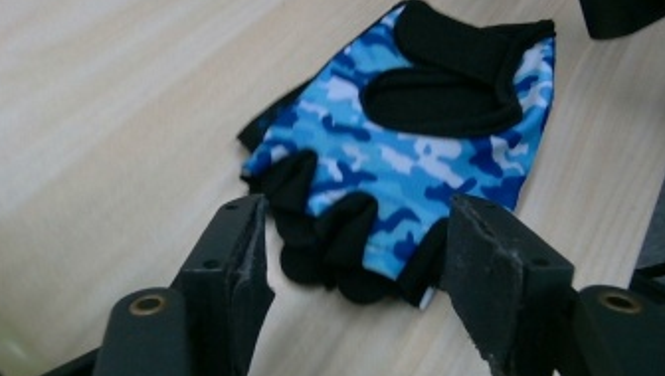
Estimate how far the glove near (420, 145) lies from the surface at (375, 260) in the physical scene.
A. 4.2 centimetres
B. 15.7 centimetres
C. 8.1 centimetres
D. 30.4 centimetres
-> A.
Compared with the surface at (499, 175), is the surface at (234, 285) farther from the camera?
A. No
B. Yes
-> A.
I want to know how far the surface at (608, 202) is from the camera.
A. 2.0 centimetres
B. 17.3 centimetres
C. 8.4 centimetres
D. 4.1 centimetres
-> B.
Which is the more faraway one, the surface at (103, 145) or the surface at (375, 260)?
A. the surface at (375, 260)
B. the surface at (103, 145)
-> B.
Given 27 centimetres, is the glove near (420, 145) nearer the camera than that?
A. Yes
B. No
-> A.
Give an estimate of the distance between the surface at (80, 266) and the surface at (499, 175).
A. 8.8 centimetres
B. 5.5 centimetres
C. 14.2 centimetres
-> C.
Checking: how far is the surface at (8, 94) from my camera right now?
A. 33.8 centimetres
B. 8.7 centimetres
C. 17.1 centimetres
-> C.
